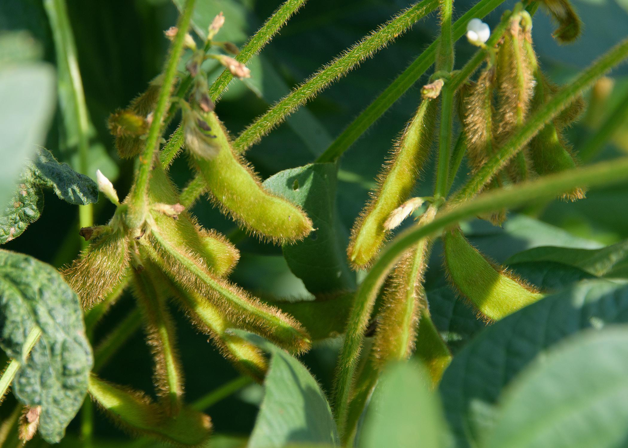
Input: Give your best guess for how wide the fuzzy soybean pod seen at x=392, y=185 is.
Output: 0.9 cm
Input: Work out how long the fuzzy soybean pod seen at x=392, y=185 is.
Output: 4.7 cm
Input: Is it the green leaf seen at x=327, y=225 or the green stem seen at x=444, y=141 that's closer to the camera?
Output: The green stem
